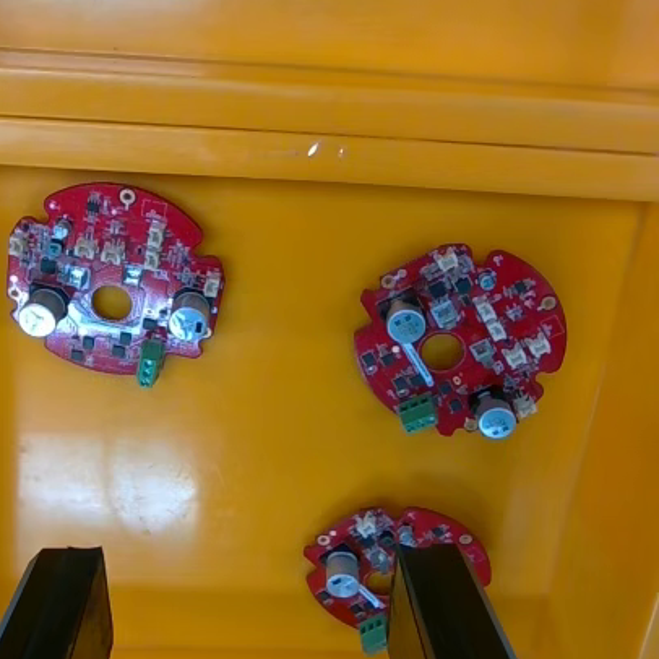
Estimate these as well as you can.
(1) How wide does the circuit board at column 54, row 278 measure?
Solution: Around 3.6 in
